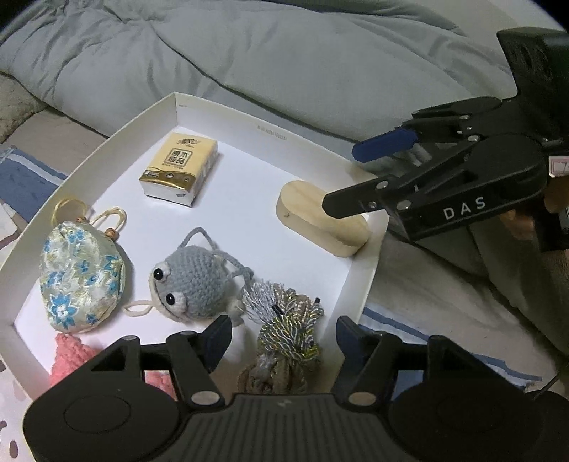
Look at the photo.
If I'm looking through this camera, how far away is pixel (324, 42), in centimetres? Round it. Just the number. 22
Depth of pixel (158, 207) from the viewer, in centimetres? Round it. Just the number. 23
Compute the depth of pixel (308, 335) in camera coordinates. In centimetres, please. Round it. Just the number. 17
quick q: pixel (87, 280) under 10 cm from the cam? No
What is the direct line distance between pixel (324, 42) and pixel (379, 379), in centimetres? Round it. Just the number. 31
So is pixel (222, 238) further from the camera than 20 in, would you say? No
